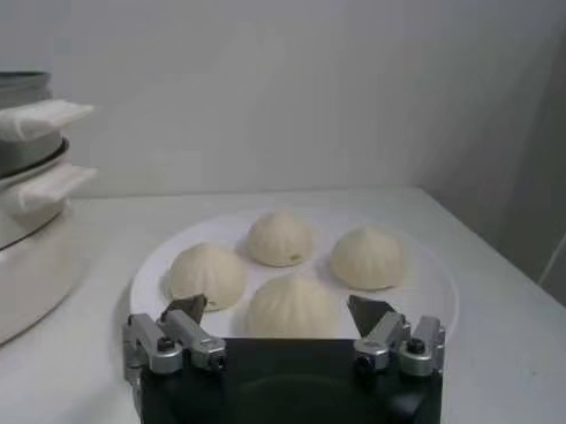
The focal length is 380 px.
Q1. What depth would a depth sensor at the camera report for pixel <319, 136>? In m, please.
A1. About 0.615 m.

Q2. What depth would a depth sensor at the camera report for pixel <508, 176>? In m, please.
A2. About 0.678 m.

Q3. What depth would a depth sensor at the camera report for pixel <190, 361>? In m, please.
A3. About 0.146 m.

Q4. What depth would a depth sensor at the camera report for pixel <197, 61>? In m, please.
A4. About 0.548 m.

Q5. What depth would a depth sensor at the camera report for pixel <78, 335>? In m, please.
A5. About 0.335 m.

